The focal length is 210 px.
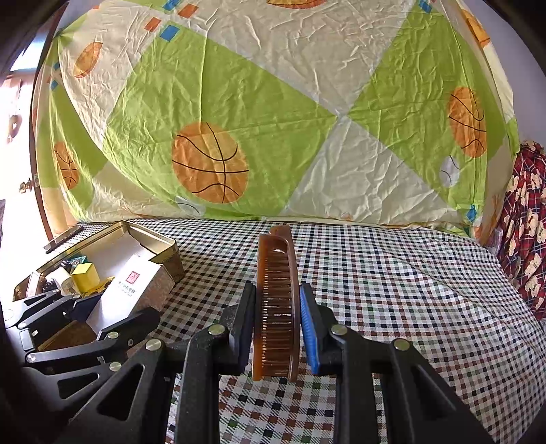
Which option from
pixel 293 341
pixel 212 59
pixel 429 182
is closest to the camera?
pixel 293 341

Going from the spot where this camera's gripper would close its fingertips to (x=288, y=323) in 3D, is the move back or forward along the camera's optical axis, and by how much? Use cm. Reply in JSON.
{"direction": "back", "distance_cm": 2.5}

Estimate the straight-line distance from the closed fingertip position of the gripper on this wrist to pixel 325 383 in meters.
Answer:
0.09

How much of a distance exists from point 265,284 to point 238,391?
0.10 metres

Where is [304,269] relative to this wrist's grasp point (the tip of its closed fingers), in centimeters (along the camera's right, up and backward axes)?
(3.8, -1.1, -15.3)

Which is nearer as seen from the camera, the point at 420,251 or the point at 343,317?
the point at 343,317

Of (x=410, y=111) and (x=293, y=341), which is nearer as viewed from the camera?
(x=293, y=341)

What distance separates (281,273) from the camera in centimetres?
12.2

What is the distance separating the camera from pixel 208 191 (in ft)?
1.25

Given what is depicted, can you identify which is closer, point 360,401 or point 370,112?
point 360,401

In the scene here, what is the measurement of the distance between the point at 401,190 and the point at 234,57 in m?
0.39

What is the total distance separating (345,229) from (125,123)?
0.51m

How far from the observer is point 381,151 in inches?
12.40

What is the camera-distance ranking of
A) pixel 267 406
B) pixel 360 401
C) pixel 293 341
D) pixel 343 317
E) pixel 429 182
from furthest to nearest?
pixel 429 182, pixel 343 317, pixel 267 406, pixel 293 341, pixel 360 401

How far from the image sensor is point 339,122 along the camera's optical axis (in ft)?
1.00

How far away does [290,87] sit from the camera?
285 millimetres

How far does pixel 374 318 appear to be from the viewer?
195 millimetres

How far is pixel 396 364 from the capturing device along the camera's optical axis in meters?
0.05

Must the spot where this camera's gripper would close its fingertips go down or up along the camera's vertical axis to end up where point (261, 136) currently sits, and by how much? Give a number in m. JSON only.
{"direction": "up", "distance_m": 0.203}

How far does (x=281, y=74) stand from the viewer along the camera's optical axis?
275 millimetres

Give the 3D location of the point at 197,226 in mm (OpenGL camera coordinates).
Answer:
(-163, 18, -415)

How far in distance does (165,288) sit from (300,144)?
0.29 meters

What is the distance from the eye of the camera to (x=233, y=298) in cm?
23.5

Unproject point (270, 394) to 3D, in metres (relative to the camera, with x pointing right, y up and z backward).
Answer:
(-0.004, -0.126, -0.130)

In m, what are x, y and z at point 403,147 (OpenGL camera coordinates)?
(0.232, 0.159, -0.303)

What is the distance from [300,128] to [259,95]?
91mm

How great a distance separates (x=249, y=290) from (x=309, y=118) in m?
0.31
